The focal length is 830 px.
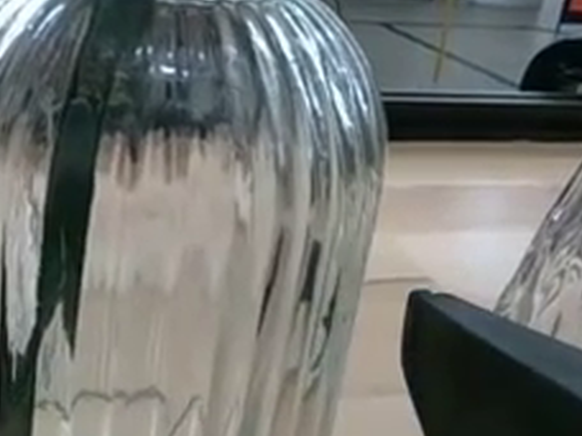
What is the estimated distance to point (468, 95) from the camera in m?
0.424

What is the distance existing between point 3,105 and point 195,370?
3.8 centimetres

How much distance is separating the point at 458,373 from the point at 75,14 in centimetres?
5.9

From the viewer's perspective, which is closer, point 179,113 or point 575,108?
point 179,113

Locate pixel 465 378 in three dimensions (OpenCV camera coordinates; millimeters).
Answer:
(19, 18, 100)

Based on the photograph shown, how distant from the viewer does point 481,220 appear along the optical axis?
0.330 meters

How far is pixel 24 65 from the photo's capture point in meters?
0.087

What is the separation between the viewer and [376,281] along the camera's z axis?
27.0cm

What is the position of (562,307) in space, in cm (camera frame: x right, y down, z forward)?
(5.1, 1.7, 18.0)

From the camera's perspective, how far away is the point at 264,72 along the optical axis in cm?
9.2

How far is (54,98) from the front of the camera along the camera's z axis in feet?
0.282

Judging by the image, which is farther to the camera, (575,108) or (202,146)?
(575,108)

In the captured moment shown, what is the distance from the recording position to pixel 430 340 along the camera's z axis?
10.7cm

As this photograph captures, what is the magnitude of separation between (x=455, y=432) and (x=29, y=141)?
0.192 feet

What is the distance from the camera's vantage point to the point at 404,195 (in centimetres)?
34.3

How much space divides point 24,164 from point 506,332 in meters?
0.056

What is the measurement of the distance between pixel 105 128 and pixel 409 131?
32.9cm

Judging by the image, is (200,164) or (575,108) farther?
(575,108)

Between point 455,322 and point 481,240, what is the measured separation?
8.45 inches

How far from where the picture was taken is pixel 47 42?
3.43 inches

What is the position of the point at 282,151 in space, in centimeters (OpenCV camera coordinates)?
(-0.1, -0.7, 9.3)
